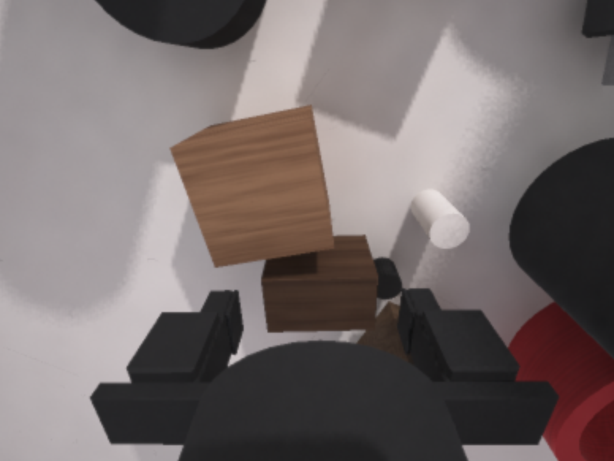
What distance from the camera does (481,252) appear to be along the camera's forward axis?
167 mm

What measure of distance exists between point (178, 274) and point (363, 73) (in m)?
0.134

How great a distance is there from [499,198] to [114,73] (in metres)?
0.177

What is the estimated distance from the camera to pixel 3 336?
199 millimetres

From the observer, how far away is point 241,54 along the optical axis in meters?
0.130

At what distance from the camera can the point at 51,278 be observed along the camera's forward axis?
0.180m

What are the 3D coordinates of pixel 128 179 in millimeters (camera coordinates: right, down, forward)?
(-82, -24, 154)

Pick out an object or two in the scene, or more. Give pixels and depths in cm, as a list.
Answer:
- cube [258, 187]: 10.7 cm
- cap [386, 279]: 15.7 cm
- block [322, 289]: 13.3 cm

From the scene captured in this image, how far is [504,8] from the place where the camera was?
0.121 m

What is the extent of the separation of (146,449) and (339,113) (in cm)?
27.2

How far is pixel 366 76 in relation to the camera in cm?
13.2

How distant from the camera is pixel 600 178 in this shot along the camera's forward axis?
0.122 m

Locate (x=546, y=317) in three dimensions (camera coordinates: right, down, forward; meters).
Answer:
(0.132, 0.047, 0.177)

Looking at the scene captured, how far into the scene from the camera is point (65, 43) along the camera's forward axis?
130mm

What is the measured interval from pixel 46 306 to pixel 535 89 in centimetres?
26.6

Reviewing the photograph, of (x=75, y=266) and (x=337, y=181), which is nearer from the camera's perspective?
(x=337, y=181)
